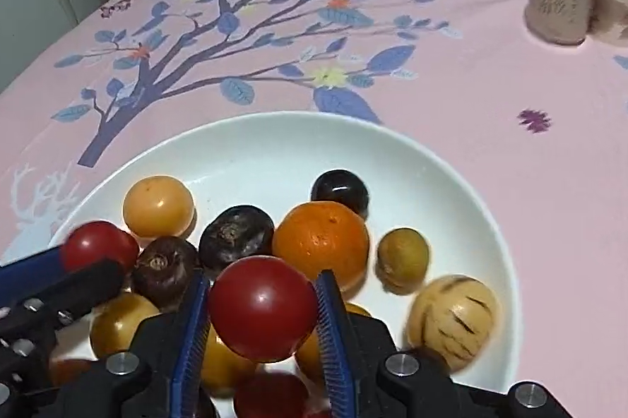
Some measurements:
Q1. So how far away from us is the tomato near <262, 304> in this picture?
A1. 0.109 metres.

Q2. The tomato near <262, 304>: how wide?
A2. 0.029 metres.

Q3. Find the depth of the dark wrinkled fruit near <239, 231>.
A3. 0.227 metres.

